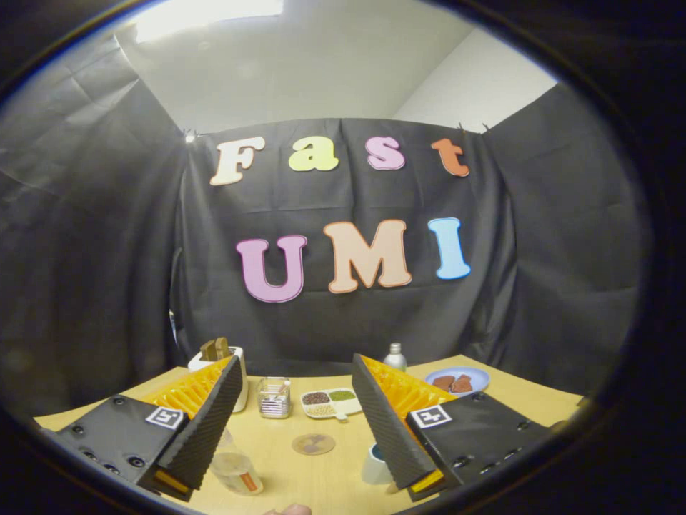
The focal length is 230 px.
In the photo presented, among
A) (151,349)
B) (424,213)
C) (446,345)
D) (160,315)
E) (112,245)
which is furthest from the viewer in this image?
(424,213)

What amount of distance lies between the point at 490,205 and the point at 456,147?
43.5cm

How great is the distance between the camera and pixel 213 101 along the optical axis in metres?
0.973

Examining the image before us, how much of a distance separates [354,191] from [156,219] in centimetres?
85.4

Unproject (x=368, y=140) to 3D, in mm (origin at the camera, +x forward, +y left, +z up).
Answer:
(1044, -150, 673)

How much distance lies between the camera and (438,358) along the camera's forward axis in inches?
33.17

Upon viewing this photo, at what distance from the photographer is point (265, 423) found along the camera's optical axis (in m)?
0.365

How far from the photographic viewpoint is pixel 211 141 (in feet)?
3.204

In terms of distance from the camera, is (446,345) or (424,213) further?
(424,213)

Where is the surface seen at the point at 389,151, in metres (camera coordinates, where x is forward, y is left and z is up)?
(1.040, -0.247, 0.600)

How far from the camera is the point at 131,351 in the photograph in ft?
1.619

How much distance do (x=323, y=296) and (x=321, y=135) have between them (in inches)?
34.77

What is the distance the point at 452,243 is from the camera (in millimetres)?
955

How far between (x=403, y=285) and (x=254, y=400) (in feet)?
2.285

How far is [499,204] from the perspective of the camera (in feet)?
3.286

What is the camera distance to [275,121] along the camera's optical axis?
116.7 cm

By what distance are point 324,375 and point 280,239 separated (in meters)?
0.641

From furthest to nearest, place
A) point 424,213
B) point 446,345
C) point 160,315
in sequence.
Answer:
point 424,213 > point 446,345 > point 160,315

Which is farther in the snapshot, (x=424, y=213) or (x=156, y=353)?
(x=424, y=213)

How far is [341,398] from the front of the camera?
50.0 centimetres

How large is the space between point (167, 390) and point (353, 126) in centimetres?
132.3

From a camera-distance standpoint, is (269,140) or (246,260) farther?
(269,140)

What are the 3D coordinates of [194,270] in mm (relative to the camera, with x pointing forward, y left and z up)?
(827, 608, -55)
